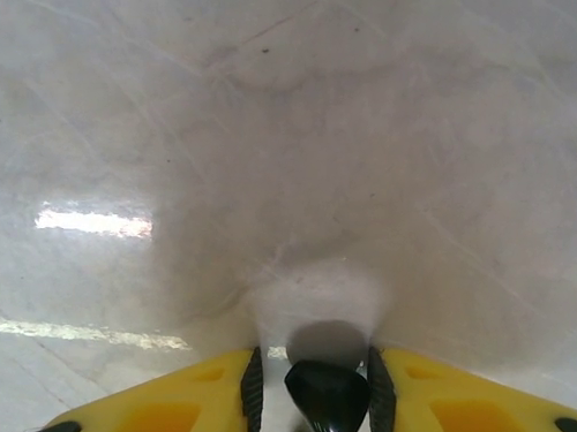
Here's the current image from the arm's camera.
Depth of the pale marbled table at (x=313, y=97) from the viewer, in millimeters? ~64 mm.
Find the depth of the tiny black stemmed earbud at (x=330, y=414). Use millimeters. ~86 mm.
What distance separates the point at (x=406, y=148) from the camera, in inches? ~2.7 in.
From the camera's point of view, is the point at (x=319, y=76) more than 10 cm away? No.
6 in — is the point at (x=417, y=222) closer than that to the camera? Yes.
